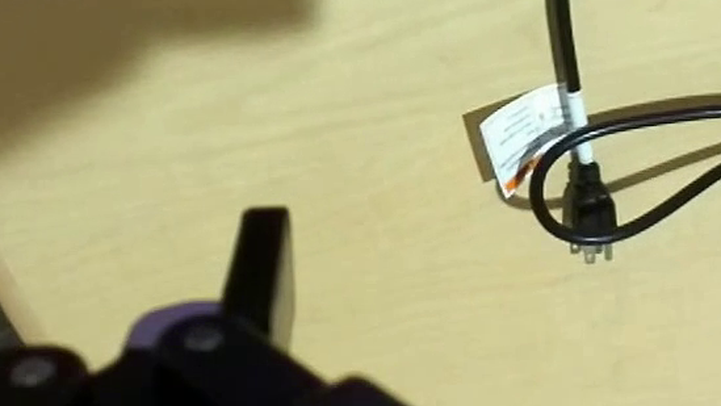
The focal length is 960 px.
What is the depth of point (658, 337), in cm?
59.8
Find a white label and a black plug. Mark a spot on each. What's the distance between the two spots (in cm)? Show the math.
White label: at (522, 128), depth ≈ 52.5 cm
Black plug: at (591, 213), depth ≈ 53.2 cm
Difference across the image ≈ 6.1 cm
Depth difference = 53.2 - 52.5 = 0.7 cm
Distance = √(difference across the image² + depth difference²) = √(6.1² + 0.7²) = 6.1 cm
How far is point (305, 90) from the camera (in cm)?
51.5
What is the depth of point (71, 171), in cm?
53.4
